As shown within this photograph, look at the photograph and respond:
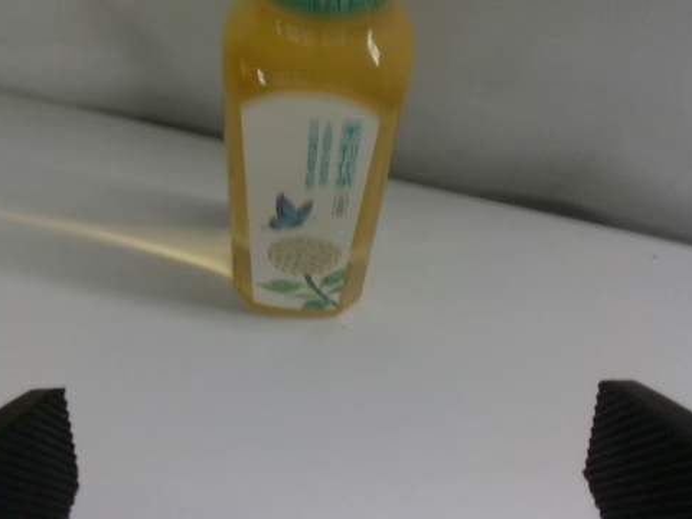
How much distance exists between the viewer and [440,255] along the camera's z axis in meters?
0.339

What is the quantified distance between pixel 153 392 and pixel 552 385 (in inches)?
6.91

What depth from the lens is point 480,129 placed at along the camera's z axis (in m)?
0.353

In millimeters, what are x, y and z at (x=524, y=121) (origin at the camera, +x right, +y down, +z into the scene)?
(91, -71, 344)

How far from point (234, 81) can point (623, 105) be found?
0.683 ft

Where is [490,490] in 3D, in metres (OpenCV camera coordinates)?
(0.057, 0.092, 0.265)

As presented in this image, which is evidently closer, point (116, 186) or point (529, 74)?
point (529, 74)

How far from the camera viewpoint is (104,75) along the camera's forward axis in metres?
0.369

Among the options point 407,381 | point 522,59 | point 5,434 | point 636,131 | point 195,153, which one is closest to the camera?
point 5,434

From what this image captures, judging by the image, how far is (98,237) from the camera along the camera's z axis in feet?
1.051

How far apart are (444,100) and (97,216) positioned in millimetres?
189

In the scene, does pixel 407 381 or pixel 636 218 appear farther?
pixel 636 218

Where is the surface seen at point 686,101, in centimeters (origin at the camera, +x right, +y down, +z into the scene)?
(15.9, -7.4, 31.7)

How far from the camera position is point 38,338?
281mm

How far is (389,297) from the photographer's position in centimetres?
31.9

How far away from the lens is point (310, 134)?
0.695 ft

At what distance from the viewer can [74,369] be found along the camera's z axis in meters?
0.274

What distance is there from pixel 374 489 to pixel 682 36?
0.232 meters

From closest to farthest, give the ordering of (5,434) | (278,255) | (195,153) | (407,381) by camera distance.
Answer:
1. (5,434)
2. (278,255)
3. (407,381)
4. (195,153)

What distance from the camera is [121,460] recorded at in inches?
9.94

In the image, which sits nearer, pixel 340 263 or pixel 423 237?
pixel 340 263

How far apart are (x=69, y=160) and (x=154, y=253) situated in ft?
0.270

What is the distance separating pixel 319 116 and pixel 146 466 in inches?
5.98
